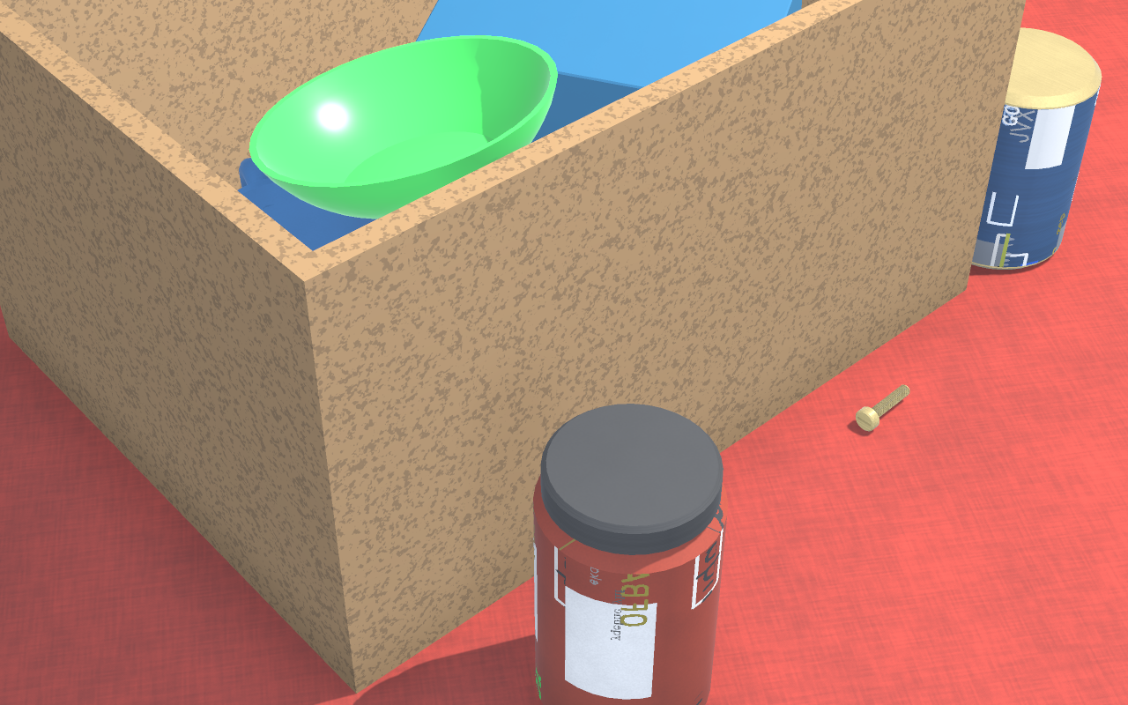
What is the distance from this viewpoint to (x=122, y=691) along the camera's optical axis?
706 mm

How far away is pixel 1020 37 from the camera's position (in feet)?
2.906

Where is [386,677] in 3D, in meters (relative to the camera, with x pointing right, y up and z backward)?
(-0.074, -0.136, -0.712)

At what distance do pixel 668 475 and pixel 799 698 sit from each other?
144 mm

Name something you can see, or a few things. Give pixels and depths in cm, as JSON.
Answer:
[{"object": "bowl", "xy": [404, 122], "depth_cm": 75.4}, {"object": "jar", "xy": [627, 559], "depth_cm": 60.9}]

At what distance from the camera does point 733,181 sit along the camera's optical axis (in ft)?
2.301

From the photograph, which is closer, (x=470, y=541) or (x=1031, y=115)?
(x=470, y=541)

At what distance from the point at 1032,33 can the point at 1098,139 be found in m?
0.147

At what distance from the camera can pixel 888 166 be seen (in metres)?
0.782

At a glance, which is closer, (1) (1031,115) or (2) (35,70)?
(2) (35,70)

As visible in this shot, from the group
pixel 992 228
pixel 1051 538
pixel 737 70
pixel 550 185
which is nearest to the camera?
pixel 550 185

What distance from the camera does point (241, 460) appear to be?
2.249 ft

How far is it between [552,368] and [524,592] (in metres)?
0.119

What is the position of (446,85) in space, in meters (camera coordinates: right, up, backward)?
(-0.052, 0.119, -0.754)

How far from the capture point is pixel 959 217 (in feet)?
2.807

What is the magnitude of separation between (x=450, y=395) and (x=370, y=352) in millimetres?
54

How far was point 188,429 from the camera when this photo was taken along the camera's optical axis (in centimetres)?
71.9

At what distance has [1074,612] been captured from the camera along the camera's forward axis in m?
0.739
